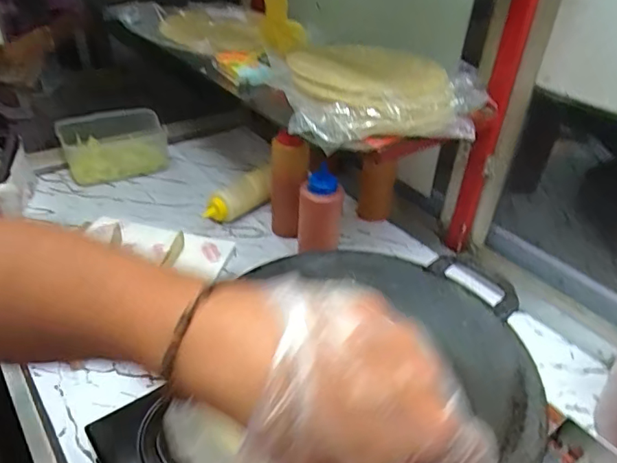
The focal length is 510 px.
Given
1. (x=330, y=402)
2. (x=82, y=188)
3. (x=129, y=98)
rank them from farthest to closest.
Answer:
(x=129, y=98), (x=82, y=188), (x=330, y=402)

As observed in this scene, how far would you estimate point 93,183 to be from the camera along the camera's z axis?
1003 millimetres

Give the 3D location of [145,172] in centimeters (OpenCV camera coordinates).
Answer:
(-34.3, -12.3, 106.7)

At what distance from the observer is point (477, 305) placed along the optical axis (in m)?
0.563

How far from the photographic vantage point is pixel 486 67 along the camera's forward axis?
0.743m

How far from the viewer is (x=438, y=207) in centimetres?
94.1

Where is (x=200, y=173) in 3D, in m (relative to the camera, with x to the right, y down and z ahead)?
(-0.237, -0.128, 1.118)

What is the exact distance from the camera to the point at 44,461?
542 mm

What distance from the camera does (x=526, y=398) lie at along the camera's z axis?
1.512ft

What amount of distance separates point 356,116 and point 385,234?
366mm

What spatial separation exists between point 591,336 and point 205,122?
958 mm

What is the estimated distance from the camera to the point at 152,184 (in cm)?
106.6

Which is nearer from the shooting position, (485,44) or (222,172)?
(485,44)

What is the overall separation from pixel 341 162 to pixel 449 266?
635mm

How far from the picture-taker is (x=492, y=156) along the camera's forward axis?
783mm

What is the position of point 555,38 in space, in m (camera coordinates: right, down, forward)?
(0.318, -0.248, 0.654)

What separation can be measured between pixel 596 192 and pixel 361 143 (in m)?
0.606

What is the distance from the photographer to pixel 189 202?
1.003 metres

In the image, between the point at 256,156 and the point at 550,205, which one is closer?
the point at 550,205

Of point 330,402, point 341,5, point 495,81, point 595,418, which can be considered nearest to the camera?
point 330,402

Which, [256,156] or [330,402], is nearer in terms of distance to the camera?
[330,402]

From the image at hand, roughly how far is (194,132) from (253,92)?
1.850 ft

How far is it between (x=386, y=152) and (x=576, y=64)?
0.266m
